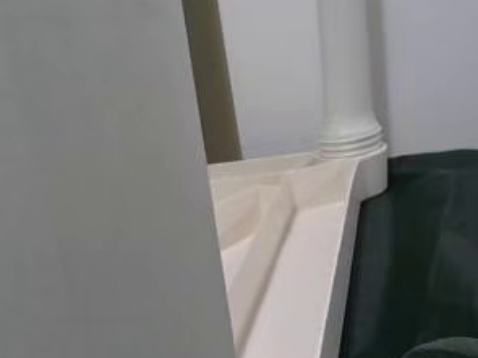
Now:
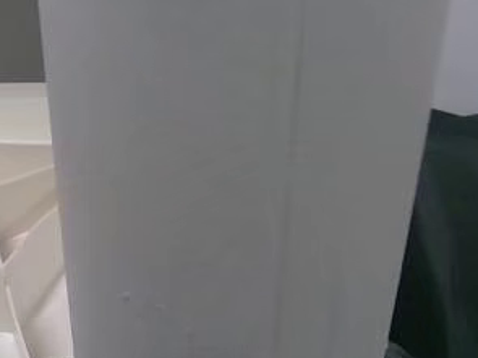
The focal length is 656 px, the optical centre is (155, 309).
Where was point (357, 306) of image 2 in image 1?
moved
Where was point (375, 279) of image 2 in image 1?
moved
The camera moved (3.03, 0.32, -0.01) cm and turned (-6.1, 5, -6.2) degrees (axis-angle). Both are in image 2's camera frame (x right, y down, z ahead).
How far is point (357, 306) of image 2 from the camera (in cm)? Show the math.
Match in image 1: it moved, so can't triangulate
Estimated depth ≈ 6.2 cm
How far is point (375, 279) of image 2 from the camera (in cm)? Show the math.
Match in image 1: it moved, so can't triangulate
Estimated depth ≈ 6.2 cm
